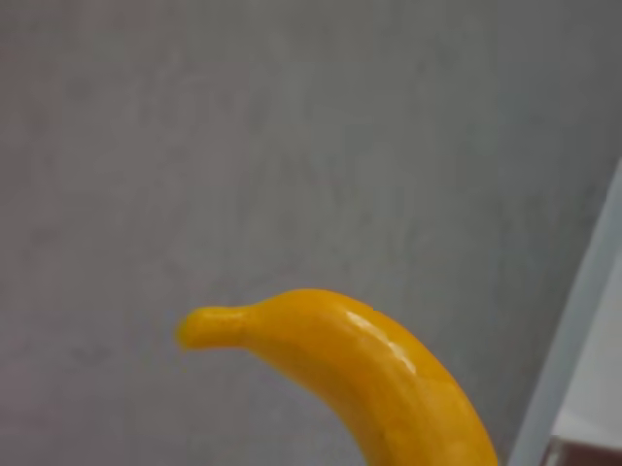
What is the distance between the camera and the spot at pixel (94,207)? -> About 528 millimeters
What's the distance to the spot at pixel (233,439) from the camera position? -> About 642 millimeters
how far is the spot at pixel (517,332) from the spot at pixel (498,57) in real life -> About 379 millimeters
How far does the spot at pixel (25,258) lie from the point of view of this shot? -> About 510 millimeters
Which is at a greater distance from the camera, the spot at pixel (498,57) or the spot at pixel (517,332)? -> The spot at pixel (517,332)
